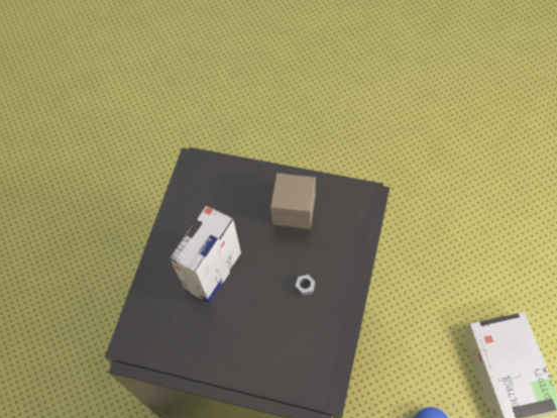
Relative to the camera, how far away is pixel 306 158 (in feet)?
4.287

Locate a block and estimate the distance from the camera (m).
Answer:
(293,200), 0.733 m

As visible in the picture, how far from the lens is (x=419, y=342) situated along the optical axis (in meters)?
1.121

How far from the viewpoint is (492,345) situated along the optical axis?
3.455 ft

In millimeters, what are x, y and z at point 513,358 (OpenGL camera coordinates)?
(372, -238, -1042)

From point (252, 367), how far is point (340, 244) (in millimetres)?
172

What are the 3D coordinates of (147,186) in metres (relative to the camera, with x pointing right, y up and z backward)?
(-0.257, 0.044, -1.294)

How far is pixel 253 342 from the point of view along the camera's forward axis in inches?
27.70

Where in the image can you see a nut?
(309, 281)

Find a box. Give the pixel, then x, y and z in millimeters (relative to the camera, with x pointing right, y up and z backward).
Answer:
[207, 253], at (-71, -45, -656)

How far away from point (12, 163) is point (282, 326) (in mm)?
858

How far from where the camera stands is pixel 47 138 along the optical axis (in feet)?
4.460

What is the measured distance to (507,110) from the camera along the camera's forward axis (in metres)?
1.336

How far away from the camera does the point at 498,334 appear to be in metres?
1.061

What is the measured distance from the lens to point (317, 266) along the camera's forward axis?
74.2 cm
